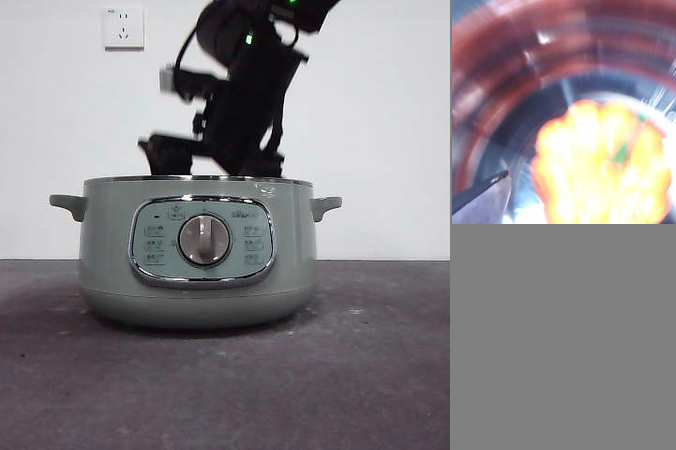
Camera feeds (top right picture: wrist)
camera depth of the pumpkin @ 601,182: 0.12 m
